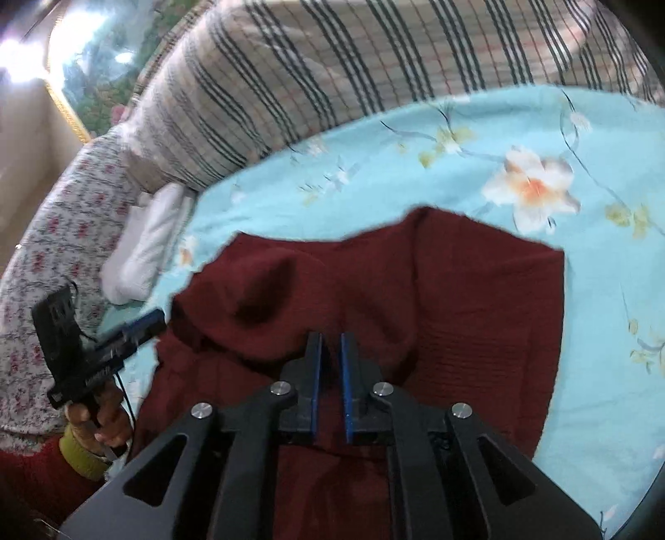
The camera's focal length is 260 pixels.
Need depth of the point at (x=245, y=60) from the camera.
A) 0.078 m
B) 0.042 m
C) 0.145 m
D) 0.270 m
D
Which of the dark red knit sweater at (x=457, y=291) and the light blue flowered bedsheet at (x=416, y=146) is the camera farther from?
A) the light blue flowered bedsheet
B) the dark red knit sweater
A
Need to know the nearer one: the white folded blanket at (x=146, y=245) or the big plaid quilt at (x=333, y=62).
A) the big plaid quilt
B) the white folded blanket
A
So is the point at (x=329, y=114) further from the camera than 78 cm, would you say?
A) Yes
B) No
B
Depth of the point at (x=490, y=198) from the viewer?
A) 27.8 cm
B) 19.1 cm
B
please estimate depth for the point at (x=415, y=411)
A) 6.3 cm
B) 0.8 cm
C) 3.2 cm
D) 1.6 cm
A
